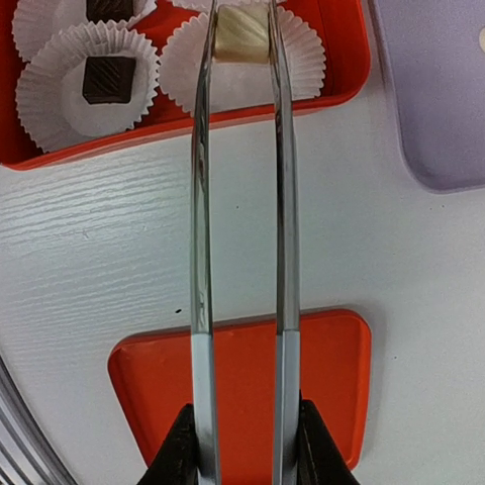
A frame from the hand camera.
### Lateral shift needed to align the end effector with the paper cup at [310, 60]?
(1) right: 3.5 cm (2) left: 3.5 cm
(1)

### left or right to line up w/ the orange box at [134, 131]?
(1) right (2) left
(2)

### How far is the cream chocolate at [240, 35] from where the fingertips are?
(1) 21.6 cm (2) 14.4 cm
(2)

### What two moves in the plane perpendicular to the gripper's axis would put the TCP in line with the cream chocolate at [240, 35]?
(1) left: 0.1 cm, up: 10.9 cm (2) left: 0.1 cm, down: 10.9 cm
(1)

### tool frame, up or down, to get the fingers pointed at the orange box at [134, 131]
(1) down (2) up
(2)

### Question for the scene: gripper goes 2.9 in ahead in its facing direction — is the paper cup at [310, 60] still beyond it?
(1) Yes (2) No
(1)

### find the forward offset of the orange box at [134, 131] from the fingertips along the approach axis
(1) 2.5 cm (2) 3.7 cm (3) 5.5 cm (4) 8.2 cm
(4)

